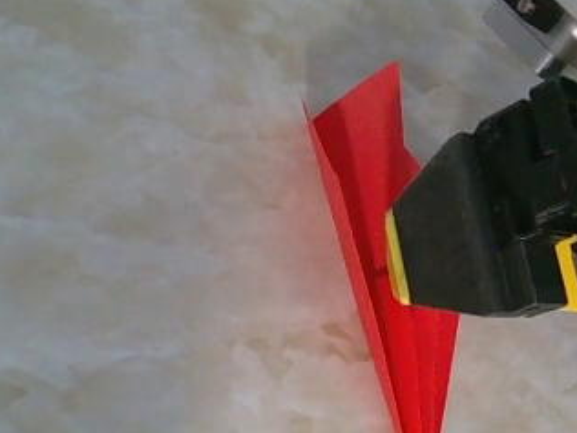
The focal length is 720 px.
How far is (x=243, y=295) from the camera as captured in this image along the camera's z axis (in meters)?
0.309

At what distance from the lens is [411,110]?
427 millimetres

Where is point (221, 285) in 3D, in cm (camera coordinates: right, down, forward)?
(-2.8, 3.0, 30.9)

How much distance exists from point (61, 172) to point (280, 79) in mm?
139

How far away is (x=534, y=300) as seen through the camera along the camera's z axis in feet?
0.683

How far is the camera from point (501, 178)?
0.739 ft

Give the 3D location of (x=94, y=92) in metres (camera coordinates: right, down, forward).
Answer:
(-0.092, -0.058, 0.355)

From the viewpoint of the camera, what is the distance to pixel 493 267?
0.218 m

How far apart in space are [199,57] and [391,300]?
174 millimetres

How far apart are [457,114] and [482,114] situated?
0.021 m

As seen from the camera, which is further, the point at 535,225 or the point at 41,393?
the point at 41,393

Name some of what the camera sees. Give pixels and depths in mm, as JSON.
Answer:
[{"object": "plane", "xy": [417, 380], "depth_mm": 289}]

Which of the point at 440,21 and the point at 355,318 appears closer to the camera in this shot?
the point at 355,318

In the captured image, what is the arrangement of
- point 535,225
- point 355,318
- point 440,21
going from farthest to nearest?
point 440,21
point 355,318
point 535,225

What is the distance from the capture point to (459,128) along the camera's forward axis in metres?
0.432

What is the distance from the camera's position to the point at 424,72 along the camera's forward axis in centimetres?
45.6

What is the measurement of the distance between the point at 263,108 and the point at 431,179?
166mm

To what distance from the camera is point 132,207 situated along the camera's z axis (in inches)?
12.58
